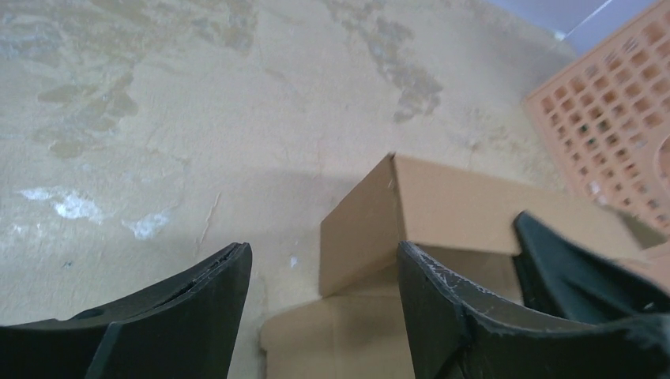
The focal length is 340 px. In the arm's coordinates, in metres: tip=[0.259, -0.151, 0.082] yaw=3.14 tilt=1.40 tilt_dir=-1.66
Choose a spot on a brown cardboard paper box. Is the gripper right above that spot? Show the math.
Brown cardboard paper box: at (431, 204)
Going straight down, the gripper lands at: (273, 292)
Gap right in the image ≈ 0.054 m
Gap up in the image ≈ 0.029 m
Image right, in the arm's axes = (cos(yaw), sin(yaw)) = (cos(3.14), sin(3.14)) = (-1.000, 0.002)
Image up, in the arm's axes = (-sin(yaw), cos(yaw)) = (-0.002, -1.000)
Move = gap right * image right + gap up * image up = 0.054 * (-1.000, 0.002) + 0.029 * (-0.002, -1.000) = (-0.054, -0.029) m
New position = tip + move = (0.259, -0.151) + (-0.054, -0.029) = (0.205, -0.180) m
Distance to move = sqrt((-0.054)^2 + (-0.029)^2) = 0.061 m
Lined up (within 0.02 m)? 0.061 >= 0.02, so no
